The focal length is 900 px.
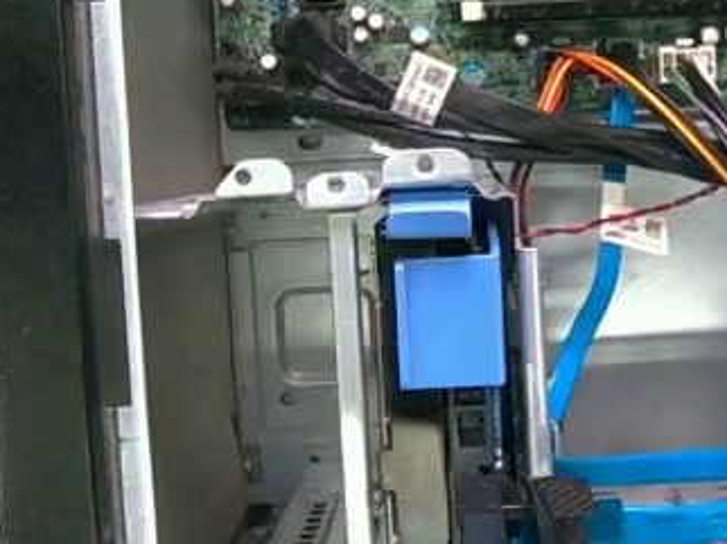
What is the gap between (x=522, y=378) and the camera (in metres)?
0.190

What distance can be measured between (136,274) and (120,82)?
3.6 centimetres

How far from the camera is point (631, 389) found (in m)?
0.334

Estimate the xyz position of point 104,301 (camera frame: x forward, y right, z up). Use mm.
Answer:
(174, -48, -5)

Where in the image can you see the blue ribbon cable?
(680,490)

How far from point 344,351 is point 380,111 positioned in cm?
9.4

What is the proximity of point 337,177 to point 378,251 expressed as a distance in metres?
0.017

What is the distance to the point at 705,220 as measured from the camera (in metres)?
0.323

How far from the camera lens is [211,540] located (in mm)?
285

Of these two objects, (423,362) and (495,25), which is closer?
(423,362)

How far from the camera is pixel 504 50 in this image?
0.303 meters

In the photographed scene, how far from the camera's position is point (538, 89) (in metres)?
0.301

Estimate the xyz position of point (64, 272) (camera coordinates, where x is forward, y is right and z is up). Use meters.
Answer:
(0.169, -0.053, 0.000)

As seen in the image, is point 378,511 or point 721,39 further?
point 721,39

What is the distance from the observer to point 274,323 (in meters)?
0.339

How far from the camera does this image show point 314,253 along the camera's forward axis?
33.4 centimetres

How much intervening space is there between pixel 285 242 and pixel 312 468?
0.275 ft

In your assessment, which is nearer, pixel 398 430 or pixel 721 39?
pixel 398 430
